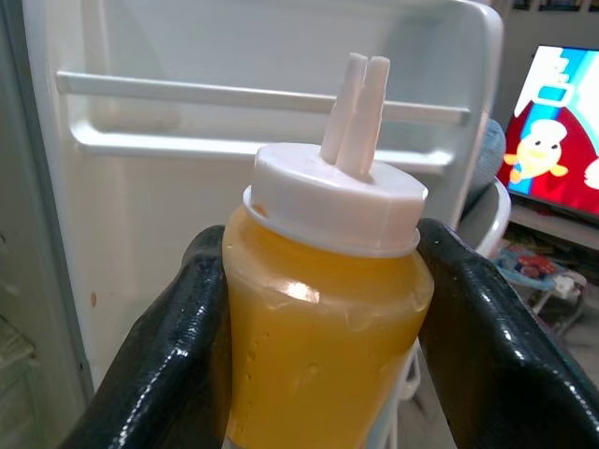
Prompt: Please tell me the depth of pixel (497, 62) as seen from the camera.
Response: 32 cm

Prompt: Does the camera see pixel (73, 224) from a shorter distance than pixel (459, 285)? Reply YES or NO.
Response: NO

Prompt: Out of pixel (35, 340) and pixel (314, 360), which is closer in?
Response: pixel (314, 360)

